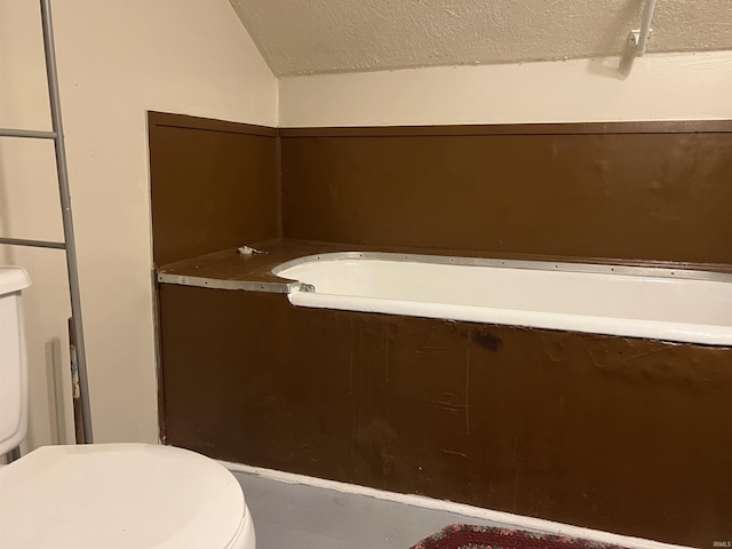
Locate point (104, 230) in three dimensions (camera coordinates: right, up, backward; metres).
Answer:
(-0.73, 0.12, -1.60)

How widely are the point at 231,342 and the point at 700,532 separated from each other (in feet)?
4.39

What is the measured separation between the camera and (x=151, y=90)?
1735mm

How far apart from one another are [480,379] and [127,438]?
108 cm

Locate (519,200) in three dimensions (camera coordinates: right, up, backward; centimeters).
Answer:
(59, 28, -222)

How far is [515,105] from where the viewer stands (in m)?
2.19

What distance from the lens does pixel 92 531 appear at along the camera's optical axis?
0.83 meters

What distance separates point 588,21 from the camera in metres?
1.95

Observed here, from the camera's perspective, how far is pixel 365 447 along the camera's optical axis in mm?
1645

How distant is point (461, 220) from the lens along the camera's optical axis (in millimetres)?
2303

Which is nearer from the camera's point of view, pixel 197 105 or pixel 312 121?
pixel 197 105

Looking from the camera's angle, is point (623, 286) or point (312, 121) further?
point (312, 121)

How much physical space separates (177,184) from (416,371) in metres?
0.99

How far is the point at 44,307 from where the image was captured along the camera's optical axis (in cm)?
143

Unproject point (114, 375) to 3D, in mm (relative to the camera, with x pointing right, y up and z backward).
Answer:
(-729, -294, -1674)

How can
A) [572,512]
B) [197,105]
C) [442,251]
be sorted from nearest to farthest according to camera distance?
[572,512] → [197,105] → [442,251]

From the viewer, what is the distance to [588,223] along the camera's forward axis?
2.16 metres

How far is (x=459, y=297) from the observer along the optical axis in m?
2.25

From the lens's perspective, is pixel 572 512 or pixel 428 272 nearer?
pixel 572 512

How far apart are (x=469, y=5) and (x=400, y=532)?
1681 millimetres

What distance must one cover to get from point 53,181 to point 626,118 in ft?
6.10

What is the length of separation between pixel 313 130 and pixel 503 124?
79 cm

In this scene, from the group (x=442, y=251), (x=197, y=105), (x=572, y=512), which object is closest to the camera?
(x=572, y=512)
